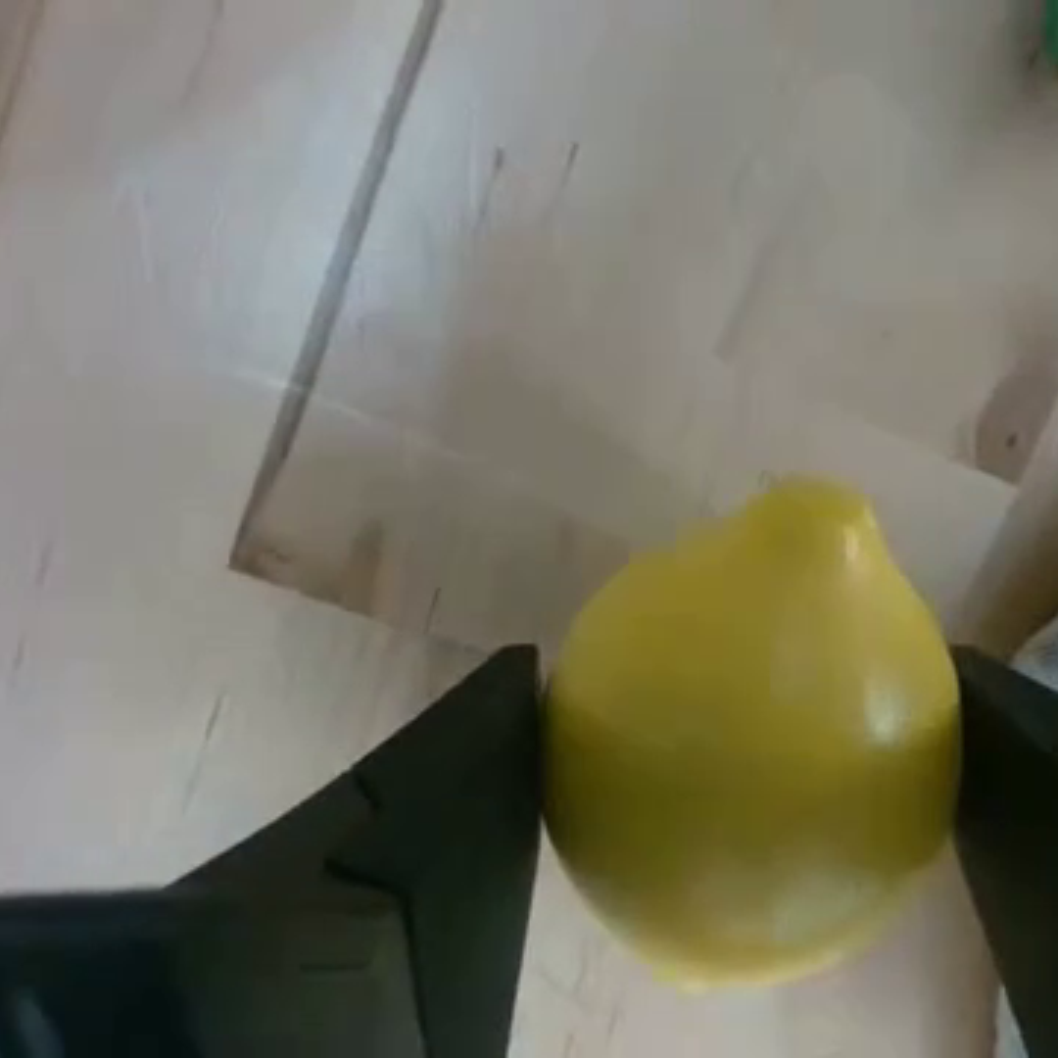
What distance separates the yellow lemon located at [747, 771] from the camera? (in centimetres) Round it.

about 9cm

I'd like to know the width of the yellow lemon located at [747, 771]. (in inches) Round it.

about 2in

